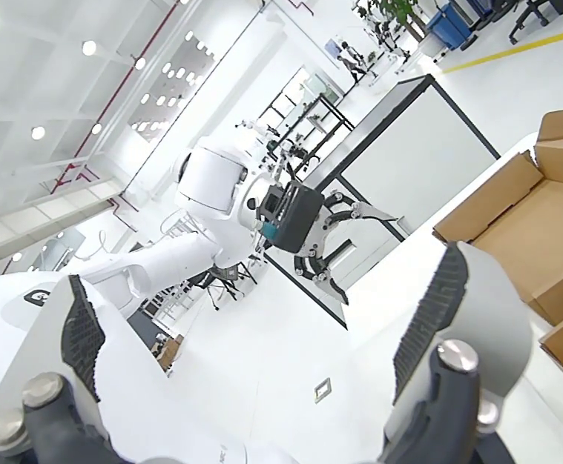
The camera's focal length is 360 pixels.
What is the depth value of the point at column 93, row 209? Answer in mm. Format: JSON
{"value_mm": 5769}
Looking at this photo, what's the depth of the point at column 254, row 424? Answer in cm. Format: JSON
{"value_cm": 228.6}
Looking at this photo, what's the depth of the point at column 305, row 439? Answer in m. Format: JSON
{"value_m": 1.728}
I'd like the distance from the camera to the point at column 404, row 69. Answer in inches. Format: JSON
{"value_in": 190.0}
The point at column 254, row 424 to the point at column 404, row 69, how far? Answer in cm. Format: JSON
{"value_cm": 463.0}
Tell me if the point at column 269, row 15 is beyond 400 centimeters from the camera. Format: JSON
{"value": true}
